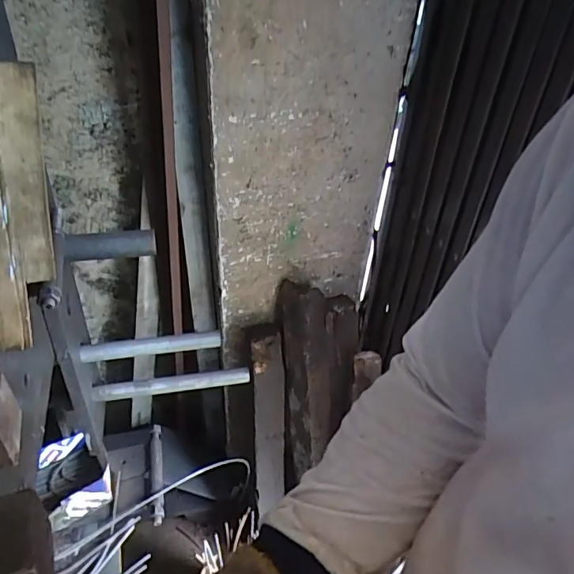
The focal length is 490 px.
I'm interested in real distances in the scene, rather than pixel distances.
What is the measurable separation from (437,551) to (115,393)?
2.044 feet

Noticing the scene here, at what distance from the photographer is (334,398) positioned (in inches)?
41.03

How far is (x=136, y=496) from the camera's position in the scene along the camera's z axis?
914mm

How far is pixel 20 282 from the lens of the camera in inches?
16.78

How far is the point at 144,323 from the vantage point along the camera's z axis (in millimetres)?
1065

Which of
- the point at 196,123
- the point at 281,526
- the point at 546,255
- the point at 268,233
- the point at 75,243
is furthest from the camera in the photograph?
the point at 268,233

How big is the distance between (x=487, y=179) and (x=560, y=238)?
1.433 feet

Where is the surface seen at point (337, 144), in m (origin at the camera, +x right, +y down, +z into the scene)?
(0.086, -0.242, 0.830)

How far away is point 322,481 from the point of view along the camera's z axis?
0.356 metres

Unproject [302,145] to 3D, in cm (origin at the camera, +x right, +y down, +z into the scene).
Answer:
(2.5, -23.4, 80.8)

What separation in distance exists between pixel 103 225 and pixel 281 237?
1.185 feet

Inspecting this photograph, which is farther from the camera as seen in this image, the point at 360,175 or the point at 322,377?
the point at 322,377

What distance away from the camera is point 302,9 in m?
0.667

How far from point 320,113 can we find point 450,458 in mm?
591

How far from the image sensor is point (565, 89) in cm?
48.9

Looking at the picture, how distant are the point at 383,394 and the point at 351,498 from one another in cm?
7.6

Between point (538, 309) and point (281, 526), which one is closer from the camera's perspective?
point (538, 309)

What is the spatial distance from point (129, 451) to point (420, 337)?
77.2 centimetres

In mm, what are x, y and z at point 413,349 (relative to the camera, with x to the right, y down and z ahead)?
(98, 48, 380)

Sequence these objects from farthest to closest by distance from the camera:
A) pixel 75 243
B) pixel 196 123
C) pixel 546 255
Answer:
1. pixel 196 123
2. pixel 75 243
3. pixel 546 255

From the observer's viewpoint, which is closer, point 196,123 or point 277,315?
point 196,123

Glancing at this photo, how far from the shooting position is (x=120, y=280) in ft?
3.534

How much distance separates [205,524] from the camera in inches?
50.08
